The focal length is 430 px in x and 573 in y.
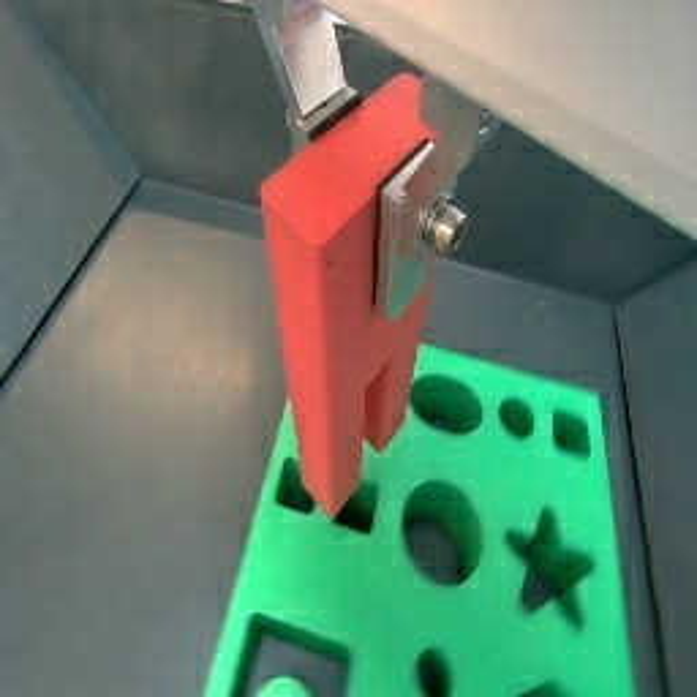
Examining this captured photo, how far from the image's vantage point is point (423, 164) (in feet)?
0.361

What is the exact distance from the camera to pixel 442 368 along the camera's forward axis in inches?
13.12

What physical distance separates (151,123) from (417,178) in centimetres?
45.2

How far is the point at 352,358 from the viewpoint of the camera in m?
0.150

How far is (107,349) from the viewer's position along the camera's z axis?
1.282 feet

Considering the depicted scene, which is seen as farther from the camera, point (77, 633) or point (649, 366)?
point (649, 366)

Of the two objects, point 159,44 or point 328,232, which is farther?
point 159,44

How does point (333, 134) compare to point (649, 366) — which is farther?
point (649, 366)

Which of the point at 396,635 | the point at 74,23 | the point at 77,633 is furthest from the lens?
the point at 74,23

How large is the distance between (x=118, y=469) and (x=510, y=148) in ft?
1.318

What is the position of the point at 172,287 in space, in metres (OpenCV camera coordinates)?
(-0.170, -0.046, 0.428)

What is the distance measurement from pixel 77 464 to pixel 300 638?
212mm

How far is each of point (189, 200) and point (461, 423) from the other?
35.5 cm

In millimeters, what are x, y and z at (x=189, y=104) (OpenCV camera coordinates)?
(-159, -192, 444)

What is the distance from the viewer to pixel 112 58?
437 mm

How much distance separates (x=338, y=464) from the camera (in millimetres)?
192

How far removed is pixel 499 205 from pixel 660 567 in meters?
0.265

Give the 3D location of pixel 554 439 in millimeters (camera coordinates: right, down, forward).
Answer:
(171, 55, 338)

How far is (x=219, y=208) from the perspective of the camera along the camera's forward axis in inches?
19.11

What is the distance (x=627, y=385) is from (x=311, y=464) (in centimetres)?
33.4

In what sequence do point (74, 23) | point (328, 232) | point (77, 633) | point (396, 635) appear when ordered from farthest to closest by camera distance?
1. point (74, 23)
2. point (77, 633)
3. point (396, 635)
4. point (328, 232)

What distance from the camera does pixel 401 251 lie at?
0.123m

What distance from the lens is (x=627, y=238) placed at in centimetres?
40.1
